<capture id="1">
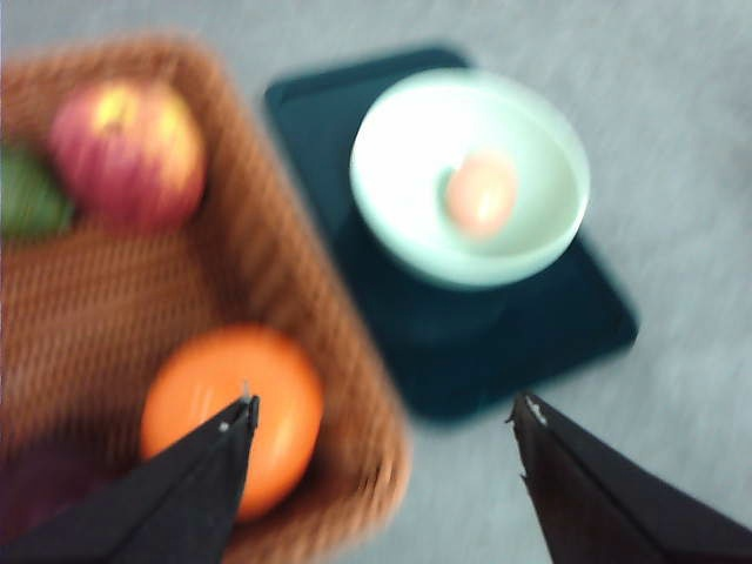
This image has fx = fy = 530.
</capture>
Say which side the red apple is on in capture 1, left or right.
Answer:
left
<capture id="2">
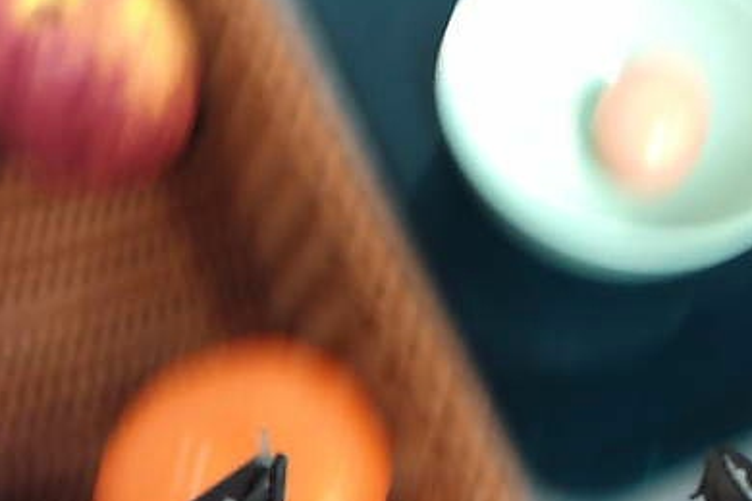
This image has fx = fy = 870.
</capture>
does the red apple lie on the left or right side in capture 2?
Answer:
left
